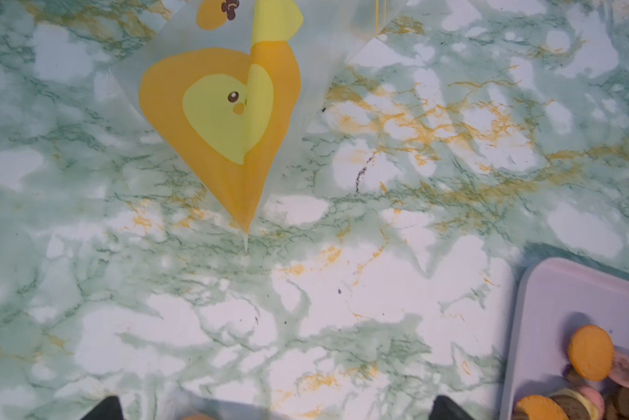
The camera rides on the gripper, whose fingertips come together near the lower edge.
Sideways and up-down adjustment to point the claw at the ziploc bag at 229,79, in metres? Left: 0.026 metres, up: 0.080 metres.
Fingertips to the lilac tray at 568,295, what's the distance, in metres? 0.336 metres.
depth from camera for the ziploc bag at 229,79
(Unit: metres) 0.201 metres.
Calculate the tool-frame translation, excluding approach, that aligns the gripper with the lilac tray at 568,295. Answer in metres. Right: 0.274 metres, down: 0.089 metres.
